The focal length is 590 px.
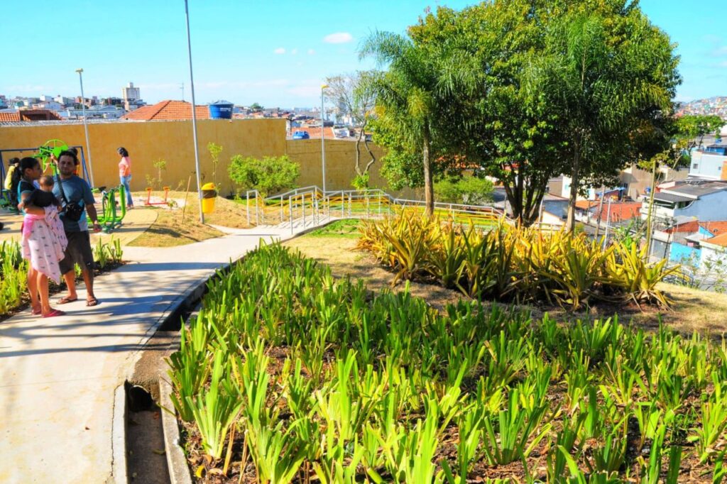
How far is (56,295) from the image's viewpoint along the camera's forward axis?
6566mm

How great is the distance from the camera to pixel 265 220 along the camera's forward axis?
58.2 ft

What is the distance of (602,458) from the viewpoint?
111 inches

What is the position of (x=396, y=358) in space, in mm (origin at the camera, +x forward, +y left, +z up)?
(3857, -214, -758)

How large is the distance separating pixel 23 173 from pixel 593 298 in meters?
6.53

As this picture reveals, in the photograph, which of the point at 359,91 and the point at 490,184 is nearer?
the point at 359,91

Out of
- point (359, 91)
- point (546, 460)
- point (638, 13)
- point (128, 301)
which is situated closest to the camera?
point (546, 460)

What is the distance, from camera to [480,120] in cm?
1758

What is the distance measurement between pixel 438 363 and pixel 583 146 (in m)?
13.9

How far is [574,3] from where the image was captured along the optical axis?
762 inches

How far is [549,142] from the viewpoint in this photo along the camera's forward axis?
17.2 m

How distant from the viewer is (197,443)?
3.47m

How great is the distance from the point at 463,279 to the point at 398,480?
5.10 m

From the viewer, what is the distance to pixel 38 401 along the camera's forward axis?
13.1 feet

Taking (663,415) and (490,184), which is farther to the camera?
(490,184)

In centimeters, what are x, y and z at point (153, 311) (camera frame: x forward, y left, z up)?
(605, 214, -71)

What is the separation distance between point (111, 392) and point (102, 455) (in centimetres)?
83

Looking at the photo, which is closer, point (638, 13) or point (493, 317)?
point (493, 317)

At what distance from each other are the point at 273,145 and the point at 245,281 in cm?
2099

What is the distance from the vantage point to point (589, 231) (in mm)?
37094

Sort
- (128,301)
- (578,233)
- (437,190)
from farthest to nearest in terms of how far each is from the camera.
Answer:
(437,190)
(578,233)
(128,301)

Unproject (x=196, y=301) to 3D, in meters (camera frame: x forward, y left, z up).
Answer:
(6.93, 1.95, -0.70)

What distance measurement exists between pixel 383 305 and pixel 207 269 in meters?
3.77
